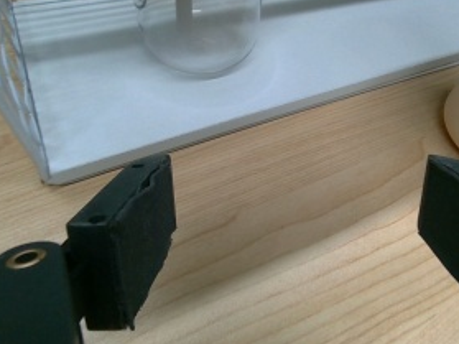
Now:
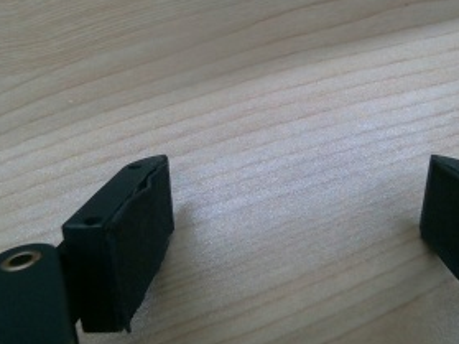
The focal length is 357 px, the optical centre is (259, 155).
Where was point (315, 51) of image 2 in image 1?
[203, 291]
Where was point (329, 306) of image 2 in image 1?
out of view
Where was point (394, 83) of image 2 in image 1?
[269, 321]
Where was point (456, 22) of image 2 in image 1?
[321, 244]
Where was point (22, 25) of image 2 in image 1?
out of view
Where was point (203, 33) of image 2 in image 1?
hidden
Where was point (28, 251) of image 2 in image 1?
on the gripper
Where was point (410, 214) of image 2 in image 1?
out of view
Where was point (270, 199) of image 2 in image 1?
out of view
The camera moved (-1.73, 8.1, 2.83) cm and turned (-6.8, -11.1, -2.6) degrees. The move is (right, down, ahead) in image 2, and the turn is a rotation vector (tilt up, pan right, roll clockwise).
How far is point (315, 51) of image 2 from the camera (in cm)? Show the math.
In image 1: (203, 291)
Lens distortion: small
Corrected for the turn = (203, 291) rotated by (6.8, 11.1, 2.6) degrees = (269, 242)
Disparity in y = 242 − 51 = 191 px
Pixels from centre = 242 − 155 = 87 px
Depth = (focal length × move down − pixels from centre × move ahead) ÷ disparity = (357 × 8.1 − 87 × 2.83) ÷ 191 = (2891.7 − 246.21) ÷ 191 = 2645.49 ÷ 191 = 13.9 cm
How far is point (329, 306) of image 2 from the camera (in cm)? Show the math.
In image 1: out of view, so can't triangulate
Estimated depth ≈ 9.5 cm
